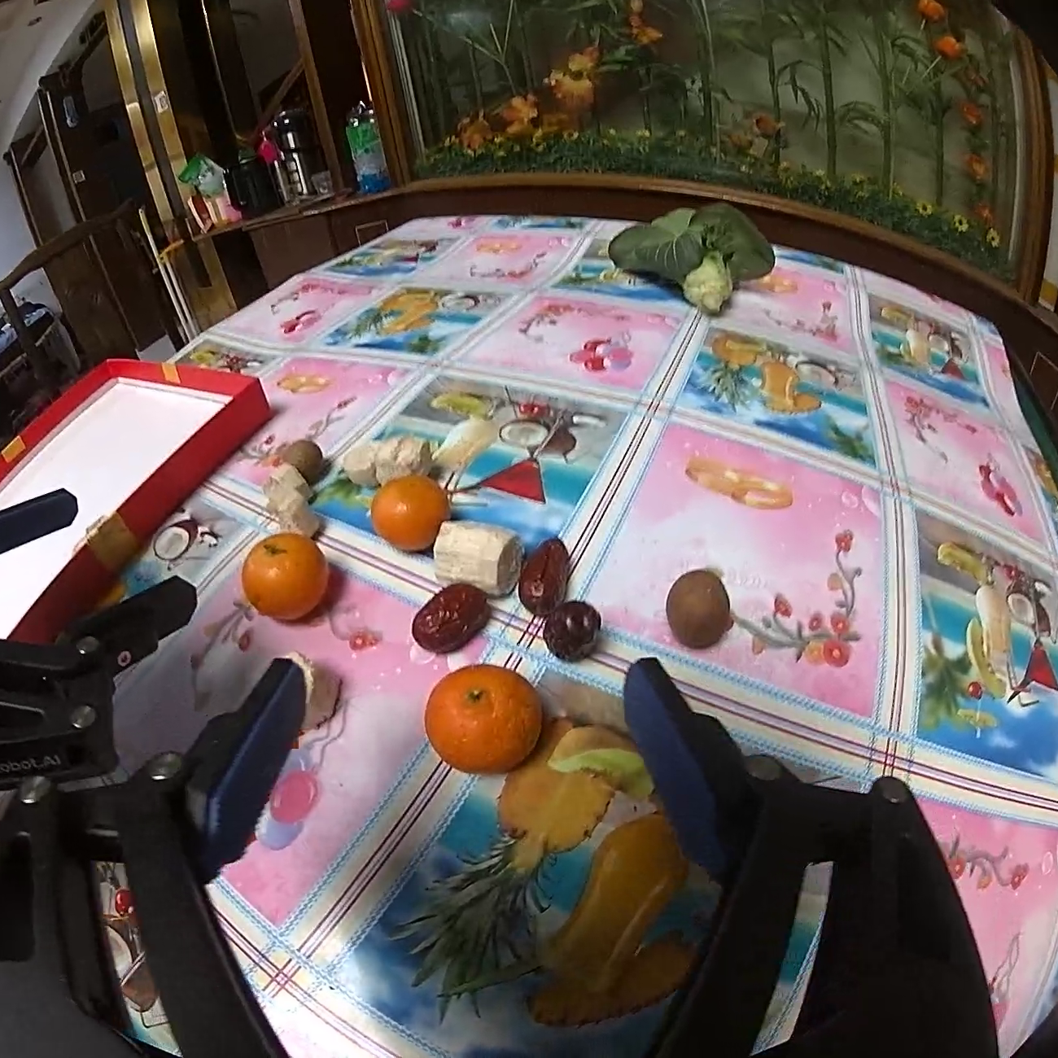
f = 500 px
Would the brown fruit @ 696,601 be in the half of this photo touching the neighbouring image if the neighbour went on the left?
no
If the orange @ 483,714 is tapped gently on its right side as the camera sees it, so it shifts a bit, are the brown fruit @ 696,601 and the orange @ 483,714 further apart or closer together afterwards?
further apart
